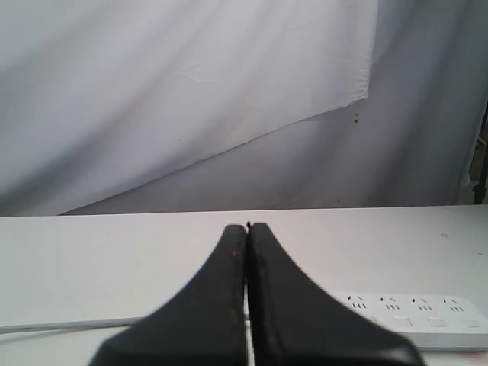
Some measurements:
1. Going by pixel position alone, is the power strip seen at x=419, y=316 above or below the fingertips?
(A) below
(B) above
(A)
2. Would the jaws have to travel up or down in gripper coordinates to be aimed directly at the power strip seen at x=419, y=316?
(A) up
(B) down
(B)
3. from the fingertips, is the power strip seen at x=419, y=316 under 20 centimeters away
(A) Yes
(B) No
(B)
